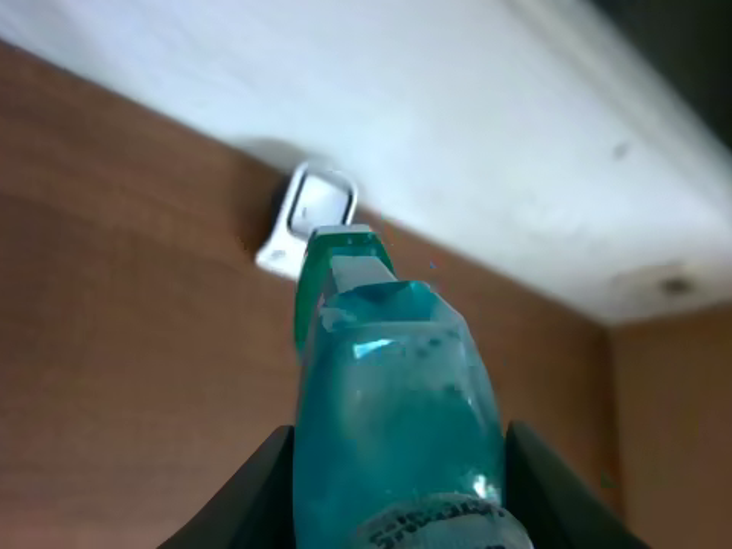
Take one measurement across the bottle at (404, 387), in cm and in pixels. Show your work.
True size ≈ 3.3 cm
Opposite edges: (301, 387), (490, 387)
Size in pixels = 490 - 301 = 189 px
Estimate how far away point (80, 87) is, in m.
0.53
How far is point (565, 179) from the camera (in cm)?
64.6
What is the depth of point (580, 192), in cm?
67.3
